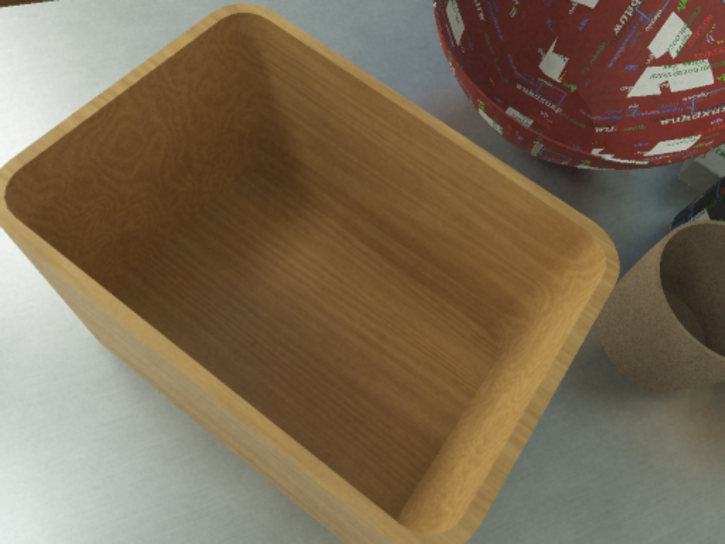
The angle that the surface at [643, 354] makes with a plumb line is 6 deg.
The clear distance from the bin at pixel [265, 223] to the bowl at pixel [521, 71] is 6.4 cm.
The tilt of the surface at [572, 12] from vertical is 40 deg.
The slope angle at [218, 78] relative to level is 90 deg.
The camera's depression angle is 63 deg.
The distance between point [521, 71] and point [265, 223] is 22.7 cm.
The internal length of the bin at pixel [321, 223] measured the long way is 18.8 cm.
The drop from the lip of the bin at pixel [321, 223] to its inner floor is 11.7 cm.
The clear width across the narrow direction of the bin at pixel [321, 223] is 13.0 cm.
